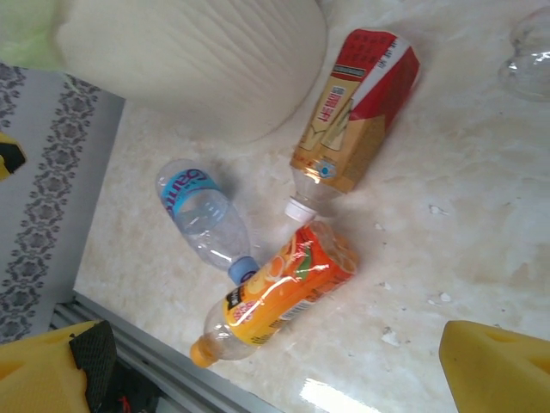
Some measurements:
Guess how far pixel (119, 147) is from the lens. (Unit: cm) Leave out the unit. 70.5
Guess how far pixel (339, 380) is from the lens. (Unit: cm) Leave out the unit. 30.5
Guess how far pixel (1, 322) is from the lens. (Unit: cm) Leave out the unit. 64.8
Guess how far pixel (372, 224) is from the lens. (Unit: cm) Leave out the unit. 31.9
